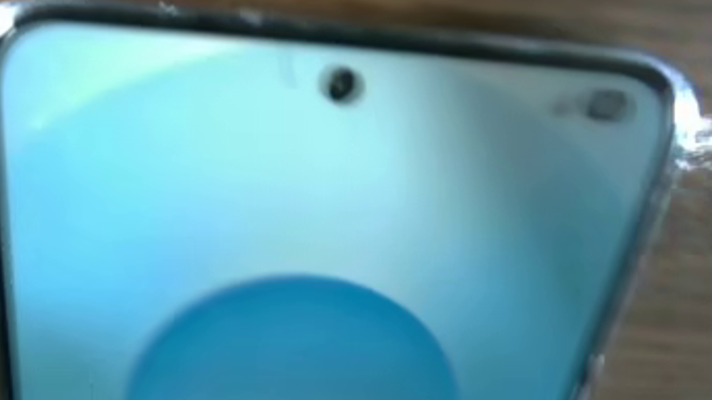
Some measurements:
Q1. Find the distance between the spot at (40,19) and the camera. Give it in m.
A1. 0.063 metres

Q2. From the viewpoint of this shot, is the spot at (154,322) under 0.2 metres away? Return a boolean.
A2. true

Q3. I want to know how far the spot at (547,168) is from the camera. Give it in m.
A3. 0.075 metres

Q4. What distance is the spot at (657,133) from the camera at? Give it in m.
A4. 0.076 metres

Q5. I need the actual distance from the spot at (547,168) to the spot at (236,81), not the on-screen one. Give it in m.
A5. 0.034 metres

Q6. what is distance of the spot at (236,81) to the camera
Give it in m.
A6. 0.066 metres

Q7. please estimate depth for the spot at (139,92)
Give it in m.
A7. 0.064 metres

